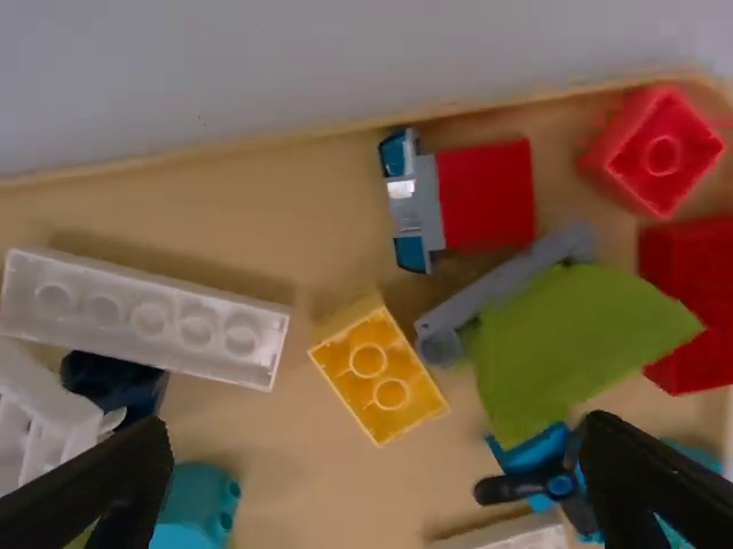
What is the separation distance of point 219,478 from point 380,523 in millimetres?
79

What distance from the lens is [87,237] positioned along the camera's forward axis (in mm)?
165

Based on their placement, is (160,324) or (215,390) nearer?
(160,324)

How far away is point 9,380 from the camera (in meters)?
0.130

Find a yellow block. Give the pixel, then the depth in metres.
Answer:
[380,379], 0.166 metres

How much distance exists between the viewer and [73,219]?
163mm

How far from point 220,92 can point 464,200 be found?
0.093 metres

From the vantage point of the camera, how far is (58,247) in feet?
0.542

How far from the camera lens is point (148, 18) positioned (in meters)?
0.149

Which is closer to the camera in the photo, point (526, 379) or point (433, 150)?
point (526, 379)

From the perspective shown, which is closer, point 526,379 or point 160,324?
point 526,379

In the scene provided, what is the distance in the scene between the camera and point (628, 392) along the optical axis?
0.201m

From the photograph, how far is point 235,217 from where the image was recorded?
6.58 inches

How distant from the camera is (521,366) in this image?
13.6cm

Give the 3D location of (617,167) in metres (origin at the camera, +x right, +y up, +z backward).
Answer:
(0.084, 0.039, -0.155)

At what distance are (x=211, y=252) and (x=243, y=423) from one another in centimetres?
7.6

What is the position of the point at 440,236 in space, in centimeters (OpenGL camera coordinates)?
(2.2, 1.5, -15.7)

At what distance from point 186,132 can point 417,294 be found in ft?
0.344
